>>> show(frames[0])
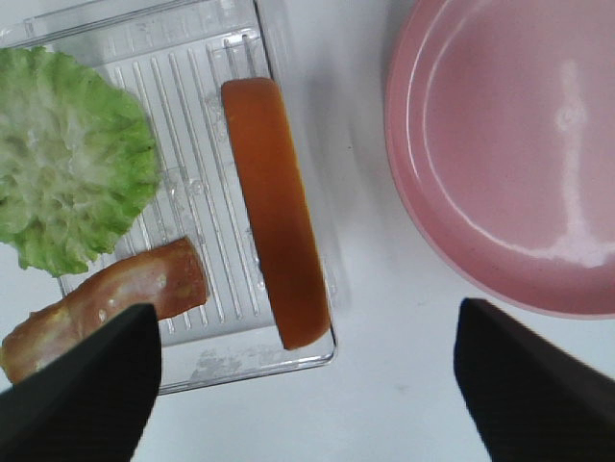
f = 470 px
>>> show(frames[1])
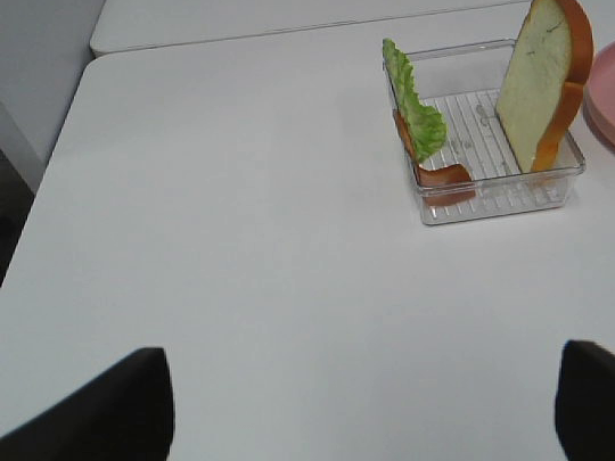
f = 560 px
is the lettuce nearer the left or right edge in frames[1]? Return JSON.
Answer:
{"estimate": "right"}
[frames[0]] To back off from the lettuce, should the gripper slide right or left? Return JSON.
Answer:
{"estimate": "right"}
